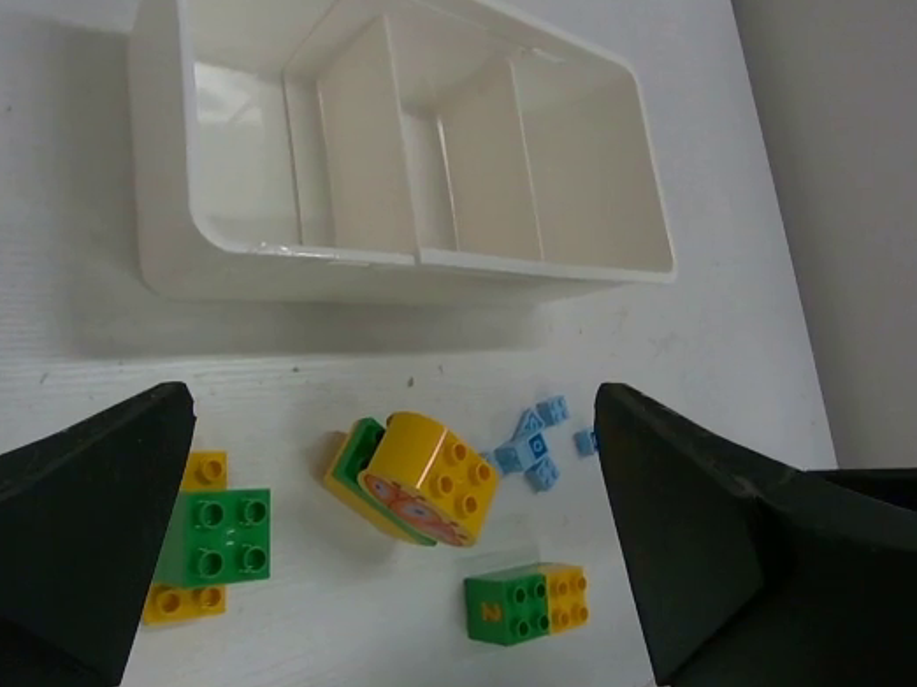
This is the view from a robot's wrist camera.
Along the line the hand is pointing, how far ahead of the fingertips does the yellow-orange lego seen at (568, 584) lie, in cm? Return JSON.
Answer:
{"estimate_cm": 4}
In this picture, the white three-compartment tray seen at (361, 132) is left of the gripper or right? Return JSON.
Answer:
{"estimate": "left"}
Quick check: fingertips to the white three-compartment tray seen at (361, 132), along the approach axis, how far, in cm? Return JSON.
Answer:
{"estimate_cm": 21}
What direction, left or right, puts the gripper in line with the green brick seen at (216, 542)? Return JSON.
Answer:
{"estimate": "left"}
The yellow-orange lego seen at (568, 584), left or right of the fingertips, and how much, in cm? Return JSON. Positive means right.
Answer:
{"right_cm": 8}
